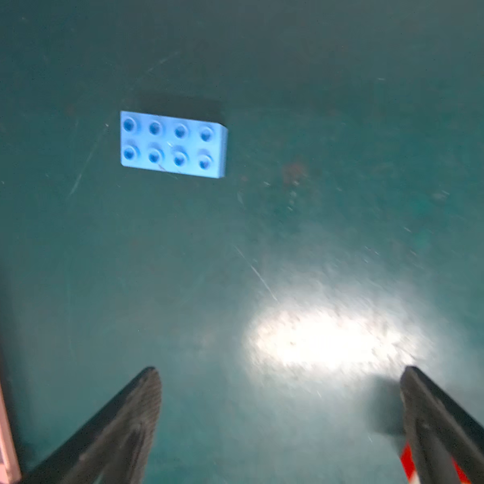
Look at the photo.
Determine the vertical component, in the gripper camera image, of the blue eight-stud brick located at (173, 144)'s offset from the gripper's pointing line.
[a] up: 5.9 cm
[b] down: 5.9 cm
a
Estimate the left/right move needed to align the gripper with the blue eight-stud brick located at (173, 144).
[a] right: 6.9 cm
[b] left: 6.9 cm
b
How far must I push the gripper forward so the fingertips line up with the blue eight-stud brick located at (173, 144)?
[a] 7.8 cm
[b] 11.8 cm
[c] 5.1 cm
b
